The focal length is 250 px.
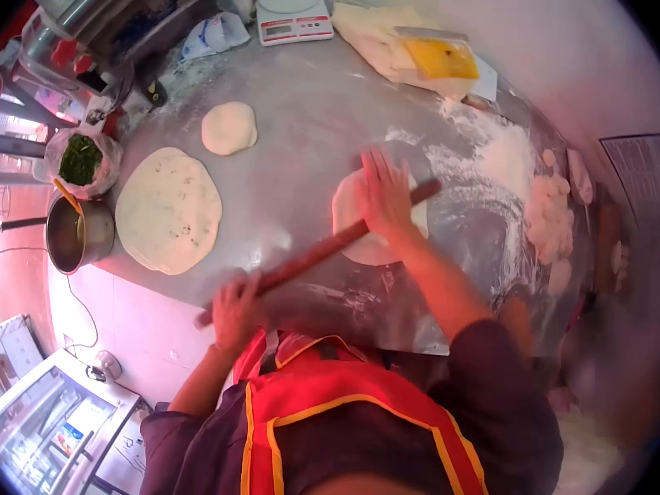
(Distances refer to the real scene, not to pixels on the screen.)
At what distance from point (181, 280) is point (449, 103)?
68.7 centimetres

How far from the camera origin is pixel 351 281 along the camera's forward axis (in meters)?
0.49

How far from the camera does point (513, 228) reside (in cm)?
54.5

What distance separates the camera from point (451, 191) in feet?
1.63

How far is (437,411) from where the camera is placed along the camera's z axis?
0.20m

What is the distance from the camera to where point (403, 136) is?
462mm

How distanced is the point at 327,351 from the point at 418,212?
32.5cm

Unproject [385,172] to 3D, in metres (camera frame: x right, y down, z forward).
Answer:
(0.096, -0.128, 0.414)

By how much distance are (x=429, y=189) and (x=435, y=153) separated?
0.09 meters

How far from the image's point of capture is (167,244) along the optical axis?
0.40m

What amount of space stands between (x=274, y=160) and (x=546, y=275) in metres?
0.85

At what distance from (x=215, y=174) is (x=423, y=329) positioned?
0.55 m

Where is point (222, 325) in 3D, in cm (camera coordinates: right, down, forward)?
(-17.6, 12.9, 37.5)

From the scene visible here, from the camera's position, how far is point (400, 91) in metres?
0.45

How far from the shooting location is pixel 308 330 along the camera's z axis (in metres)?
0.51

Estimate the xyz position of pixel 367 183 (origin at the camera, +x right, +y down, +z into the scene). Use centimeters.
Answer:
(6.4, -10.8, 41.8)

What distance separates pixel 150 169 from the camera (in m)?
0.38
